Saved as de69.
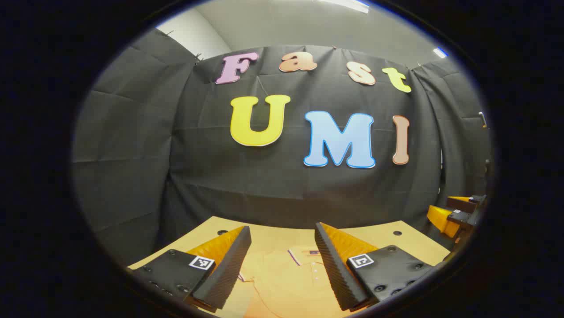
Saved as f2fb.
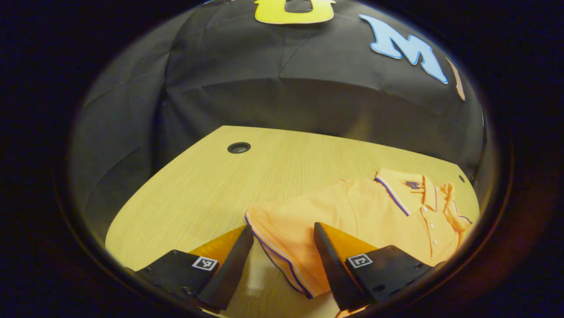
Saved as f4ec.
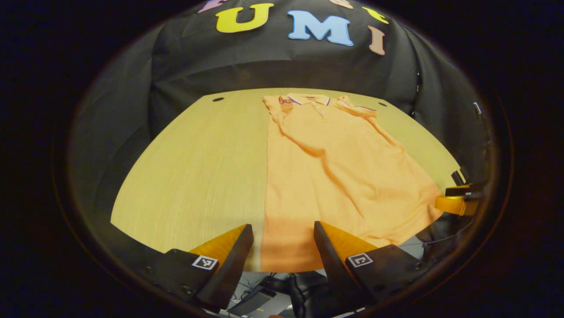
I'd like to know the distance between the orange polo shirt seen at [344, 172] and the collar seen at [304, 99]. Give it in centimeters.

42.9 cm

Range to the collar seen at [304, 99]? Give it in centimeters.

53.2 cm

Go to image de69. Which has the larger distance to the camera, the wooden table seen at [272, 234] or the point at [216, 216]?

the point at [216, 216]

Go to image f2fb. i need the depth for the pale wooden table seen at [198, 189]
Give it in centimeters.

19.8 cm

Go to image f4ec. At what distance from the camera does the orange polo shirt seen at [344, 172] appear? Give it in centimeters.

22.8 cm

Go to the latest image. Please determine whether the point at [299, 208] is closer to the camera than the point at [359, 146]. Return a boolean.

true

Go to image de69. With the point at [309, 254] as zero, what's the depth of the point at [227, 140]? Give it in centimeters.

38.4 cm

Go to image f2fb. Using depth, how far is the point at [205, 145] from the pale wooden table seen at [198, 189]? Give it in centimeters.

18.6 cm

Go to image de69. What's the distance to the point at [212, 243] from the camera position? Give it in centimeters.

8.8 cm

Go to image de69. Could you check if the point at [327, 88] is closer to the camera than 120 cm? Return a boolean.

true

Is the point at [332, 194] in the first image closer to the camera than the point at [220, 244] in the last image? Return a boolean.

false

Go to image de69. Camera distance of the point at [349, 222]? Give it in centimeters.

66.1 cm

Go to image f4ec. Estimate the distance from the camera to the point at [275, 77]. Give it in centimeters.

67.4 cm

